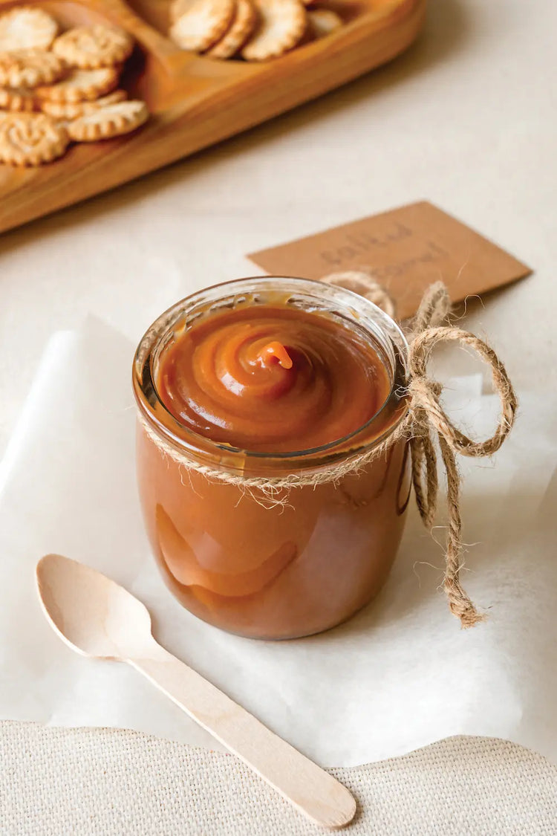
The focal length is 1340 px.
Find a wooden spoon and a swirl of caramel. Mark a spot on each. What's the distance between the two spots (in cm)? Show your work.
Wooden spoon: pixel (134, 644), depth: about 33.7 cm
Swirl of caramel: pixel (272, 378), depth: about 30.7 cm
Difference in the image plane: about 7.5 cm
Depth difference = 33.7 - 30.7 = 3.0 cm
Straight-line distance = sqrt(difference in the image plane^2 + depth difference^2) = sqrt(7.5^2 + 3.0^2) = 8.1 cm
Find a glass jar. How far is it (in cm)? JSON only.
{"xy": [286, 525], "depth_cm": 30.8}
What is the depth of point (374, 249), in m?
0.465
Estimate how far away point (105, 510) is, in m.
0.371
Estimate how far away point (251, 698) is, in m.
0.328
